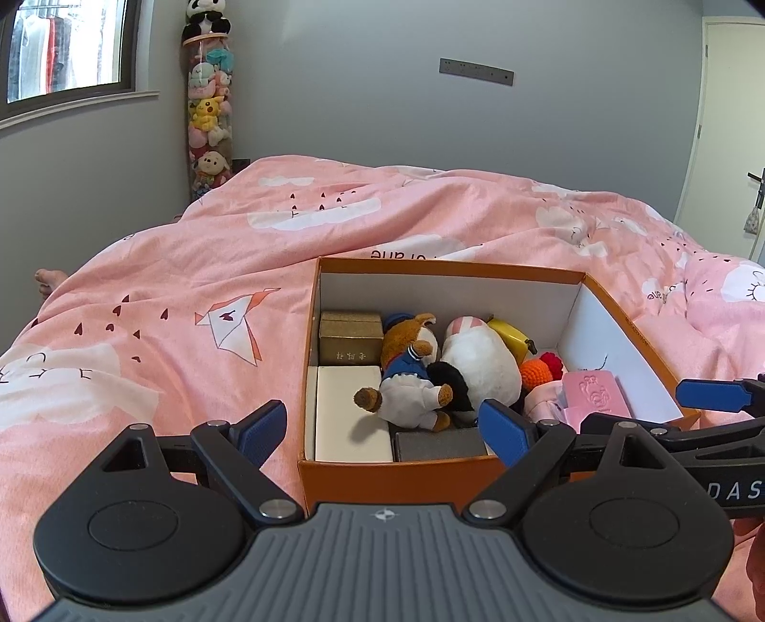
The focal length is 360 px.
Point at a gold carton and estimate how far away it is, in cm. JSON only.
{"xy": [351, 337], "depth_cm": 31.6}
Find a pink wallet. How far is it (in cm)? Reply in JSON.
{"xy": [595, 394], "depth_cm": 26.8}
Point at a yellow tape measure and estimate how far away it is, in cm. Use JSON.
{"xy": [511, 335], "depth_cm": 34.9}
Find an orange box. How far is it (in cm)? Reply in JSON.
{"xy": [396, 474], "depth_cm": 16.7}
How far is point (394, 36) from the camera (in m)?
1.48
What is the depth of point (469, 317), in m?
0.35
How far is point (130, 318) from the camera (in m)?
0.33
